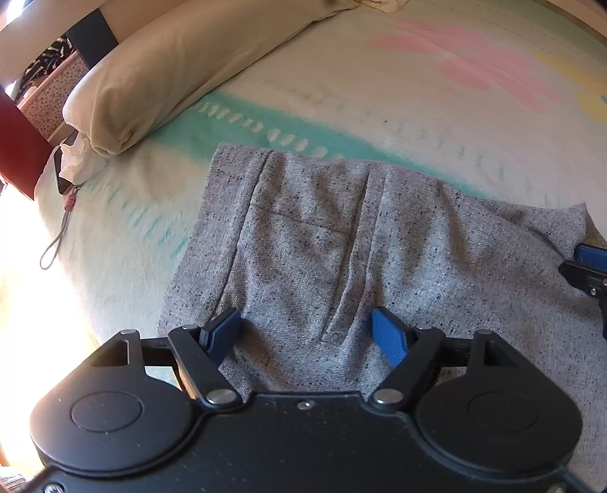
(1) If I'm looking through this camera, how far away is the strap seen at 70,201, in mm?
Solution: 254 mm, roughly.
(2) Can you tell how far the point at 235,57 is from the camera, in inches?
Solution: Looks like 11.5 in.
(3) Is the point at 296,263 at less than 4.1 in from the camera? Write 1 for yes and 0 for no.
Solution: 0
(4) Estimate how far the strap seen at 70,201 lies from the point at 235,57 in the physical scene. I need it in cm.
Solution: Just about 27.5 cm.
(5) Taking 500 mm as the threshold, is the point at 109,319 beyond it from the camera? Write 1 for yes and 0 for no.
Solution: 0
